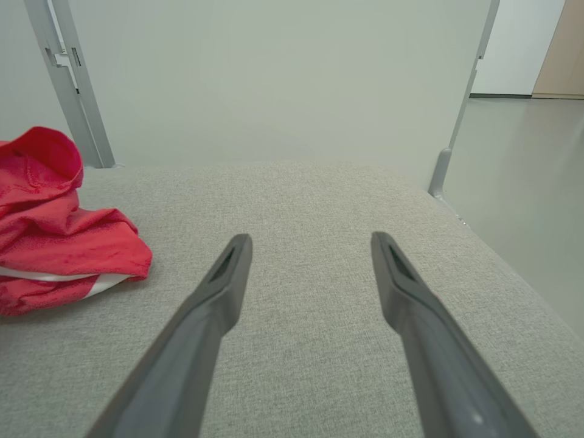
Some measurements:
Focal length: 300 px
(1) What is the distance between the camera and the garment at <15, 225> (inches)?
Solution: About 7.9 inches from the camera.
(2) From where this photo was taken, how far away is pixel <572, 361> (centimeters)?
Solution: Pixel <572, 361> sits about 21.6 centimeters away.
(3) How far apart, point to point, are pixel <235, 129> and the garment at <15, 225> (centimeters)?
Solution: Roughly 62.3 centimeters.
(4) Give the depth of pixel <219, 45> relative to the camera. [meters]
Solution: Pixel <219, 45> sits about 0.667 meters away.
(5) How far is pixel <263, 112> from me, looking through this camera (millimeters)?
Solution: It's about 765 millimeters away.
